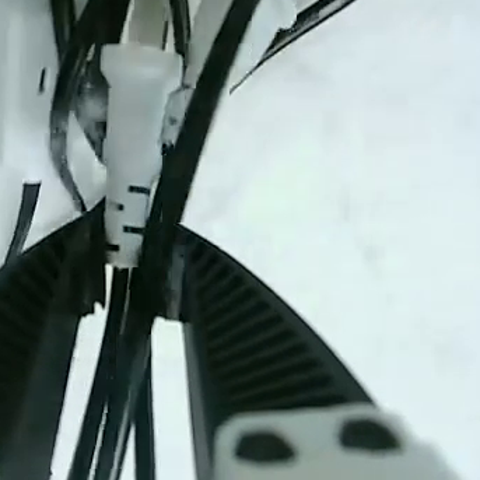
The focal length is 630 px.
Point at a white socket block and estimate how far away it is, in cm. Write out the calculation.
Position in the image: (142, 74)
Edge pixels: (142, 46), (142, 242)
Apparent size = 242 - 46 = 196 px
Actual size ≈ 3.9 cm
Depth = focal length * actual size / apparent size = 630 * 3.9 / 196 = 12.5 cm
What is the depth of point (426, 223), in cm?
19.0
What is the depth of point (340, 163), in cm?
18.2
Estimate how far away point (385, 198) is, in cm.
18.7
